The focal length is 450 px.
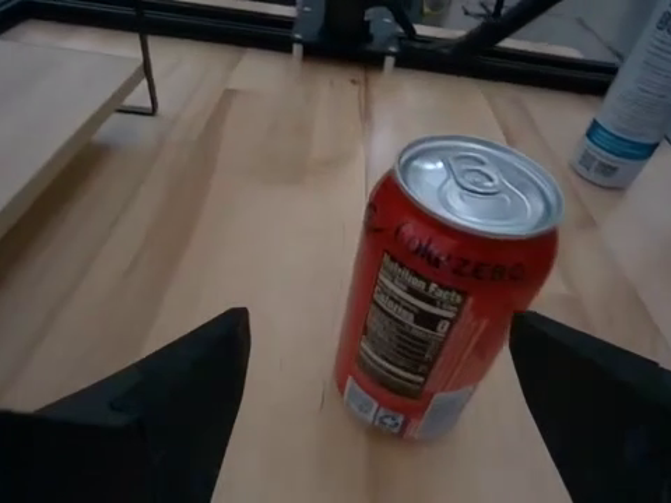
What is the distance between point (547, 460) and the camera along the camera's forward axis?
204 millimetres

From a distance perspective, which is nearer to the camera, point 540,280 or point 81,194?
point 540,280

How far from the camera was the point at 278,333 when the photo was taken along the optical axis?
0.791 ft

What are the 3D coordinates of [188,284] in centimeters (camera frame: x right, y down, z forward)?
(-8.3, 1.9, 25.9)

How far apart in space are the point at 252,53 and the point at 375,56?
140mm

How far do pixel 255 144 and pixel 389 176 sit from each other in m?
0.26

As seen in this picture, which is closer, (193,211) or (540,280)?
(540,280)

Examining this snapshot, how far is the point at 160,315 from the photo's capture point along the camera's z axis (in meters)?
0.24

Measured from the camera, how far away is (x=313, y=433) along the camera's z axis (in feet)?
0.67

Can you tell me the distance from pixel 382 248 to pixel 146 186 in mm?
236

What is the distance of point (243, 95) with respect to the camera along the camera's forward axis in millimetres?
438

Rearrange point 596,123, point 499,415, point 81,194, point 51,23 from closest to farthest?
point 499,415 < point 81,194 < point 596,123 < point 51,23

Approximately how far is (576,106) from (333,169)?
1.113 feet

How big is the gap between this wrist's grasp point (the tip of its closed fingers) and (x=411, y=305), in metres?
0.03

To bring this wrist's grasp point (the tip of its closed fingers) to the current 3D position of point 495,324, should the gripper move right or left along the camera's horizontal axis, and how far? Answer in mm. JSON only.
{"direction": "right", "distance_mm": 37}

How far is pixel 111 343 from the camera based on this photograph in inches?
8.88

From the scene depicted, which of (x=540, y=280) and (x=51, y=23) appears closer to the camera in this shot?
(x=540, y=280)

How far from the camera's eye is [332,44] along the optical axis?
20.14 inches

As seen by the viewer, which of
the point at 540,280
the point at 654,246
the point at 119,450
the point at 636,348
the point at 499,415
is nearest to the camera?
the point at 119,450

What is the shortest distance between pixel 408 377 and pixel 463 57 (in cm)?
47.7

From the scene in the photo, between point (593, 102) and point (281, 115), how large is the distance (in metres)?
0.38

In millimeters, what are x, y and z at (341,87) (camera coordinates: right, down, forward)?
(7, -173, 478)

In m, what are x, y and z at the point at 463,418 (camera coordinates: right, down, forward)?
(0.062, 0.081, 0.216)

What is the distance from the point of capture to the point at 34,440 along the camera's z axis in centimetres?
4.0

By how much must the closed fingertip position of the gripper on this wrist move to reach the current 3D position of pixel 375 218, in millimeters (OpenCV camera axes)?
(-1, -30, 34)

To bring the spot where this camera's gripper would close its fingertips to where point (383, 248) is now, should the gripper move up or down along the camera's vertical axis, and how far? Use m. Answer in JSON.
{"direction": "up", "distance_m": 0.021}

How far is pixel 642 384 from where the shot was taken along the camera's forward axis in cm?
6.8
